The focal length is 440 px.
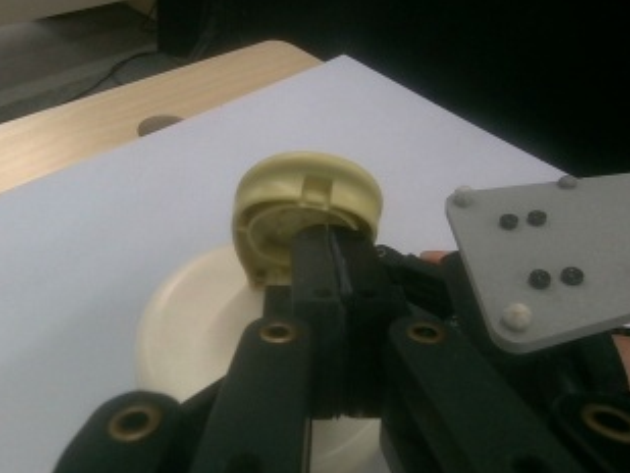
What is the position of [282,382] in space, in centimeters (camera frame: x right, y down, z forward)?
(-0.5, 2.0, 6.0)

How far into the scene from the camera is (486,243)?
0.116m

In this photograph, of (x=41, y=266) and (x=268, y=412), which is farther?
(x=41, y=266)

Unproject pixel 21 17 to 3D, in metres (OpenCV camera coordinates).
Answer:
(-0.867, -0.648, 1.235)

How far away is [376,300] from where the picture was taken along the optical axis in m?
0.079

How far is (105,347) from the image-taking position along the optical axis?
0.743 ft

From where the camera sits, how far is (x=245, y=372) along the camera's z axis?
0.062 metres

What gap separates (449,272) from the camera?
11.8 cm

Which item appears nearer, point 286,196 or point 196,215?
point 286,196

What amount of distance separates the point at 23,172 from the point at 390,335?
1.156ft

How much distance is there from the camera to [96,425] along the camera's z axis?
0.055 meters

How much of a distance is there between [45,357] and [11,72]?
61.20 inches

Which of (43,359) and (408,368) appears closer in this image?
(408,368)

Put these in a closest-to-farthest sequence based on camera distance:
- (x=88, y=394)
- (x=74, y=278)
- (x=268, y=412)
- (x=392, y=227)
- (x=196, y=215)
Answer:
(x=268, y=412) → (x=88, y=394) → (x=74, y=278) → (x=196, y=215) → (x=392, y=227)

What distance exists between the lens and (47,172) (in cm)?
33.0

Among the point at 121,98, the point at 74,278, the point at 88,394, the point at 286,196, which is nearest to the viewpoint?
the point at 286,196

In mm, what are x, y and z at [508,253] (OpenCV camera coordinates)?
(47, 4, 111)

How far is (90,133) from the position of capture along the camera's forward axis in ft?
1.215

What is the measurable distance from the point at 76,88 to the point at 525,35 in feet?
4.487

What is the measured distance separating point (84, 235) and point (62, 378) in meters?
0.095

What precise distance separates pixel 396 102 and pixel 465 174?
0.118m

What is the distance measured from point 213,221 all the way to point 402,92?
0.290 metres

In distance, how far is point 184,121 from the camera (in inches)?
14.73
